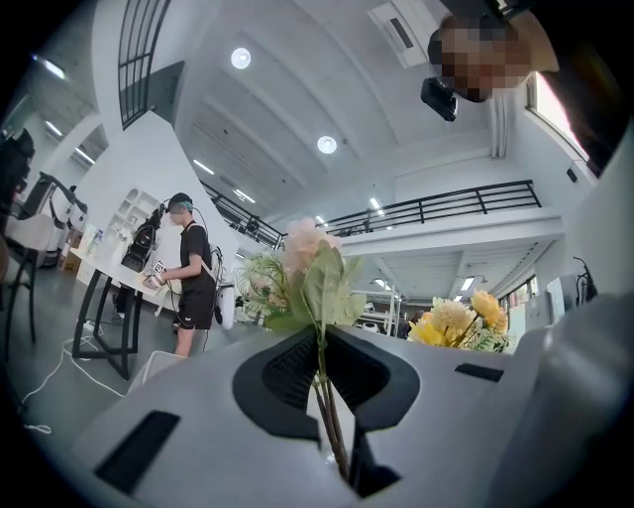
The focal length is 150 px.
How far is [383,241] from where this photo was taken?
2725mm

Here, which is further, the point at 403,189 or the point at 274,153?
the point at 274,153

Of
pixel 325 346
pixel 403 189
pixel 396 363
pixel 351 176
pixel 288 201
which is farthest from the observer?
pixel 288 201

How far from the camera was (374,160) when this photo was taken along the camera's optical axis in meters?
4.158

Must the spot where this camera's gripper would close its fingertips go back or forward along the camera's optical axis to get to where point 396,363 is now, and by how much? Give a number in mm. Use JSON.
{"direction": "back", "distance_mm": 37}

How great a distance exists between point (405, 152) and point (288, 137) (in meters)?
3.778

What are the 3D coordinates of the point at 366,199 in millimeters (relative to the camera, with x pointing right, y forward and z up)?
(1861, 5610, 2106)

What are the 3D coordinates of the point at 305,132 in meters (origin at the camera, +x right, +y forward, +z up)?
(-0.441, 4.075, 3.916)

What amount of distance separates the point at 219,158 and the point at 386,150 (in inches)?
256.29

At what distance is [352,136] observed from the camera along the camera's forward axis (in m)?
3.827

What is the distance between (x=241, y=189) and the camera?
6.641 m

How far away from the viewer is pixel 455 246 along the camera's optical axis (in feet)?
6.232

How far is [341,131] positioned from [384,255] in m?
3.921

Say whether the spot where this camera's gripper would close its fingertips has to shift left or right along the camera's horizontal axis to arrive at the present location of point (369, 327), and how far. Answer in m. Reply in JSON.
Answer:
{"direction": "right", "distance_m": 0.822}

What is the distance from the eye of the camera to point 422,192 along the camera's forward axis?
295.6 centimetres

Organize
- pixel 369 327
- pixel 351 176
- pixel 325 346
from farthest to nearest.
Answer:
pixel 351 176 > pixel 369 327 > pixel 325 346

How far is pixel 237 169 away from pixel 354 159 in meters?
4.909

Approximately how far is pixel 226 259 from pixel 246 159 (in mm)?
4671

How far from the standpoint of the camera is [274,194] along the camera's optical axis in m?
6.790

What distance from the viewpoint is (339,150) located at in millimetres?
4424

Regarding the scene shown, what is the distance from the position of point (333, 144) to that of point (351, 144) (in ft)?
4.456

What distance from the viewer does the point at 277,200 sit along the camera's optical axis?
7.118 meters

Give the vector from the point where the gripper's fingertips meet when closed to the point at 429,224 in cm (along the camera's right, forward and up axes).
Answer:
(190.4, 212.0, 54.2)

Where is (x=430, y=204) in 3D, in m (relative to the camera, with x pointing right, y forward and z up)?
(2.263, 2.556, 0.978)

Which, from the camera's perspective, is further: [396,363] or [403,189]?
[403,189]

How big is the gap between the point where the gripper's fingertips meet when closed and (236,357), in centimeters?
7.1
